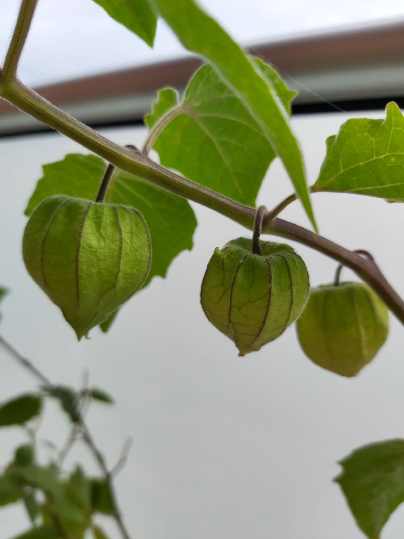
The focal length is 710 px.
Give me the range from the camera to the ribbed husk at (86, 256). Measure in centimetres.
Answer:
15.9
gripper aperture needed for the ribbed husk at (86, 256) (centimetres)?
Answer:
2.9
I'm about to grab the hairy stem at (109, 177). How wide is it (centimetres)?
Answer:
0.2
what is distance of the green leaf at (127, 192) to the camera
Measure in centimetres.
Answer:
20.8
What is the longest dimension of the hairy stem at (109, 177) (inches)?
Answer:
0.6
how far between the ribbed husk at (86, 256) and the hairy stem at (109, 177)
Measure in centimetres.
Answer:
2.5
